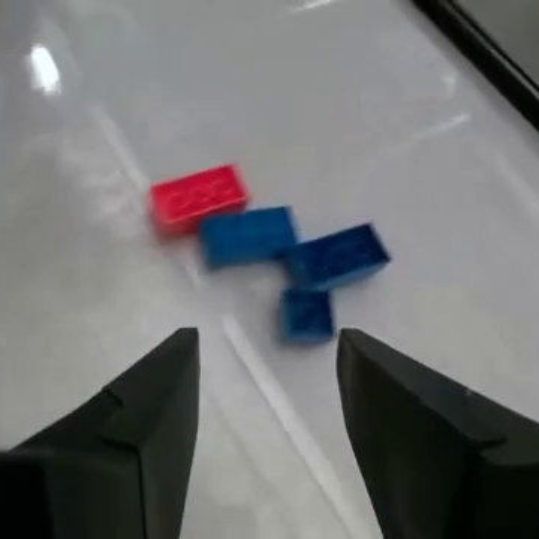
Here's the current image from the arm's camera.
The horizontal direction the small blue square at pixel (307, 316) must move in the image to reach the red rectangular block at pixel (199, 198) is left.
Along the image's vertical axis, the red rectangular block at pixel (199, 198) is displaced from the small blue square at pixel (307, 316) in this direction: up.
